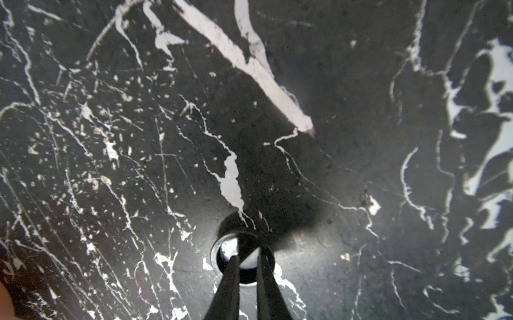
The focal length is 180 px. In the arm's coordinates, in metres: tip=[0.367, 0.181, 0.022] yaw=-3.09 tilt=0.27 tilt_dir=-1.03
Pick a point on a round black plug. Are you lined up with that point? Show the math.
Round black plug: pixel (222, 249)
Where the gripper would land: (251, 254)
Offset right in the image ≈ -0.018 m
Offset up in the image ≈ 0.000 m
Image right, in the arm's axes = (cos(yaw), sin(yaw)) = (cos(-3.09), sin(-3.09)) = (-0.999, -0.052)
Image up, in the arm's axes = (-sin(yaw), cos(yaw)) = (0.052, -0.999)
Move = offset right × image right + offset up × image up = -0.018 × (-0.999, -0.052) + 0.000 × (0.052, -0.999) = (0.018, 0.001) m
Target = tip + move = (0.367, 0.181) + (0.018, 0.001) = (0.385, 0.182) m
Distance to move = √(0.018² + 0.001²) = 0.018 m
Lined up (within 0.02 m)? 0.018 < 0.02, so yes
